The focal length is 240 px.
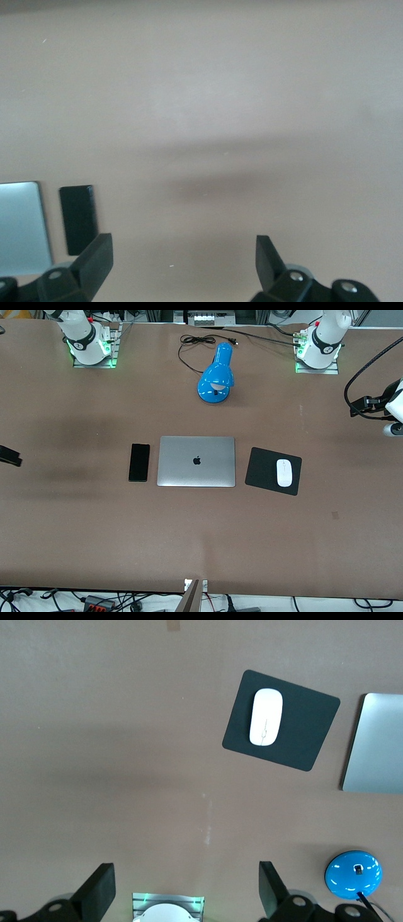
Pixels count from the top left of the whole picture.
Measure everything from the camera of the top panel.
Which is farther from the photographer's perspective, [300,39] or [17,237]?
[17,237]

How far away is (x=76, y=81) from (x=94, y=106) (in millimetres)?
62

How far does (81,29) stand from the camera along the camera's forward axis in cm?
48.3

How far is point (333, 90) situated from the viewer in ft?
1.607

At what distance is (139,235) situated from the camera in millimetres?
539

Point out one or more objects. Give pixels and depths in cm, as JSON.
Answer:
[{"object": "phone", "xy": [78, 217], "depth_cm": 53.1}]

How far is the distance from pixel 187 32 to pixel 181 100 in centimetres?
13.2

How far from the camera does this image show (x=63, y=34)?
1.592 ft

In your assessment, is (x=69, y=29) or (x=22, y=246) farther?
(x=22, y=246)

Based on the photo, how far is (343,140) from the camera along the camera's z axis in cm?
50.3

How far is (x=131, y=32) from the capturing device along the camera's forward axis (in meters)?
0.482

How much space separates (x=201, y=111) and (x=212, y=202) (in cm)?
19.6

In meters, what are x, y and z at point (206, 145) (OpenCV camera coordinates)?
(0.008, -0.012, 0.510)

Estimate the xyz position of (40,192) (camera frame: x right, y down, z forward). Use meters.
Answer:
(-0.355, 0.088, 0.530)

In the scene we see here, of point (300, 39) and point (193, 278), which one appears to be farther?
point (193, 278)

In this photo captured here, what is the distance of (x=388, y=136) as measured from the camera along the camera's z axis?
0.500 meters

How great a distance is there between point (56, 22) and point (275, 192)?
22.28 inches

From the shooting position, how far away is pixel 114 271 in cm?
55.1
